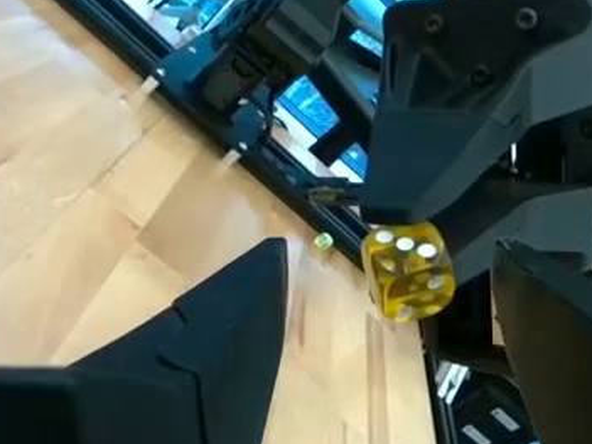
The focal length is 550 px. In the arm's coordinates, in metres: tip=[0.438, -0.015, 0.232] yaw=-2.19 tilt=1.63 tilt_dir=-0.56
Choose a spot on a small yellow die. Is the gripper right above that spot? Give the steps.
Small yellow die: pixel (405, 272)
Spot straight below the gripper: (386, 263)
Gap right in the image: about 0.002 m
Gap up in the image: about -0.006 m
Image right, in the arm's axes = (cos(yaw), sin(yaw)) = (cos(-2.19), sin(-2.19)) = (-0.580, -0.814)
Image up, in the arm's axes = (-sin(yaw), cos(yaw)) = (0.814, -0.580)
Move = gap right * image right + gap up * image up = 0.002 * (-0.580, -0.814) + (-0.006) * (0.814, -0.580) = (-0.006, 0.002) m
New position = tip + move = (0.438, -0.015) + (-0.006, 0.002) = (0.432, -0.013) m
Length of the move = sqrt((-0.006)^2 + 0.002^2) = 0.006 m
Lined up (within 0.02 m)? 0.006 < 0.02, so yes
